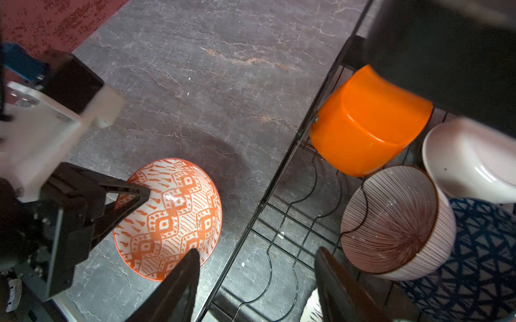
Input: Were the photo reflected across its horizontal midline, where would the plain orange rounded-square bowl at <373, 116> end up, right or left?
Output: right
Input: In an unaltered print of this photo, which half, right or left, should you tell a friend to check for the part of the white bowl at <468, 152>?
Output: right
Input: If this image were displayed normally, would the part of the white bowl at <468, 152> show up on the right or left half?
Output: right
